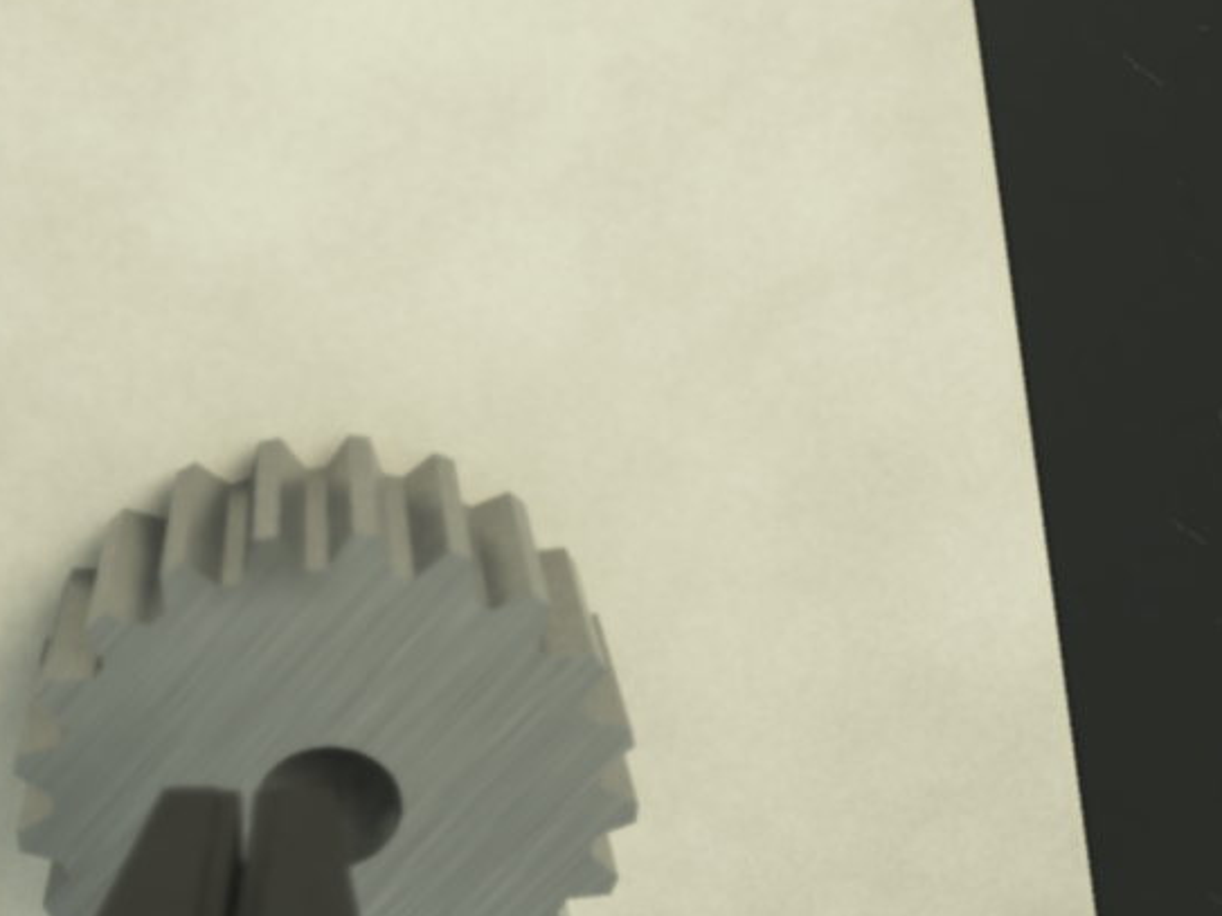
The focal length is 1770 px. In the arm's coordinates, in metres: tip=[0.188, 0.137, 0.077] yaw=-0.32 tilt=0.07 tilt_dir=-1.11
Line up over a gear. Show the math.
Gear: at (336, 658)
Going straight down, the gripper lands at: (260, 671)
Gap right in the image ≈ 0.006 m
Gap up in the image ≈ 0.001 m
Image right, in the arm's axes = (cos(yaw), sin(yaw)) = (cos(-0.32), sin(-0.32)) = (0.949, -0.315)
Image up, in the arm's axes = (-sin(yaw), cos(yaw)) = (0.315, 0.949)
Move = gap right × image right + gap up × image up = 0.006 × (0.949, -0.315) + 0.001 × (0.315, 0.949) = (0.006, -0.001) m
New position = tip + move = (0.188, 0.137) + (0.006, -0.001) = (0.194, 0.136) m
Distance to move = √(0.006² + (-0.001)²) = 0.006 m
Lined up before the move (within 0.02 m)? 0.006 < 0.02, so yes
